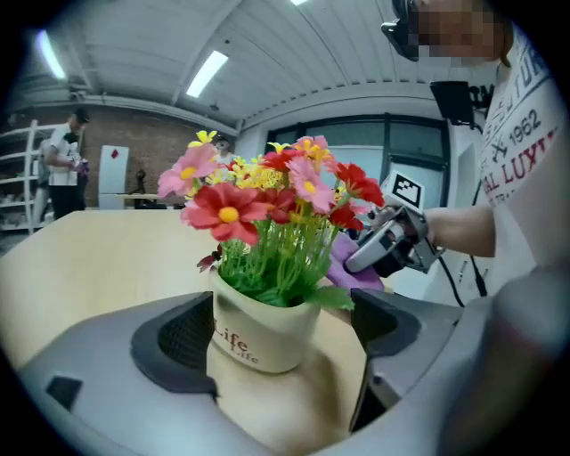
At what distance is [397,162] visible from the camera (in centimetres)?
155.3

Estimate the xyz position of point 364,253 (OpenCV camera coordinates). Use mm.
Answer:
(108, 35, 166)

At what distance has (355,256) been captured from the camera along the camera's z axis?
17.0cm

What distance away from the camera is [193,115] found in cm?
220.5

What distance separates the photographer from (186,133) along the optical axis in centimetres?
248.3

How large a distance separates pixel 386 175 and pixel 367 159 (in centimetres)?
42.3

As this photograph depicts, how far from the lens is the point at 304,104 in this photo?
196.0cm

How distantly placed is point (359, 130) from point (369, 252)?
269.7 cm

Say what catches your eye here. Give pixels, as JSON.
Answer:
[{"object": "cream flower pot", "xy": [259, 334]}]

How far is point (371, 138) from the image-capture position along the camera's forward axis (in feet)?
5.775

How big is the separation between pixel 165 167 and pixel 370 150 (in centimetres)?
424.9

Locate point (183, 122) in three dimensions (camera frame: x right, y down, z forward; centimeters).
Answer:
(-252.2, -259.6, 231.3)

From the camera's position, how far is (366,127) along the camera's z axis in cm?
178.3

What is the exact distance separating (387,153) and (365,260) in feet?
7.492

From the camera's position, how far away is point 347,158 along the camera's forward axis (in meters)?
2.034
